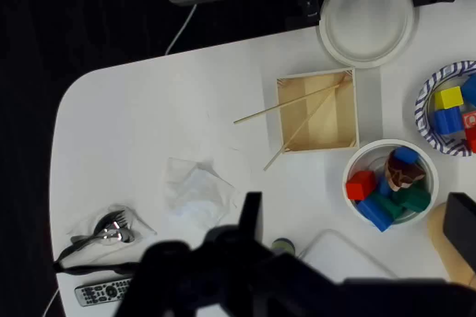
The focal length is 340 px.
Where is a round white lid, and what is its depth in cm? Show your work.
Pixel: (367, 27)
Edges: (318, 34), (411, 34)
Size in the image = 411 - 318 = 93 px
True size ≈ 15.0 cm
Depth = focal length * true size / size in the image = 340 * 15.0 / 93 = 54.8 cm
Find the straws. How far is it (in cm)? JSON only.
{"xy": [295, 100], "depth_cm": 59.4}
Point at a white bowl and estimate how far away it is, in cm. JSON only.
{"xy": [383, 142], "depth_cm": 54.4}
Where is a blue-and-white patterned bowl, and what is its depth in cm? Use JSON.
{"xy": [422, 112], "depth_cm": 56.2}
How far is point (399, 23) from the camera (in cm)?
55.4
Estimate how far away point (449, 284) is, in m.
0.10
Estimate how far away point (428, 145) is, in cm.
59.2
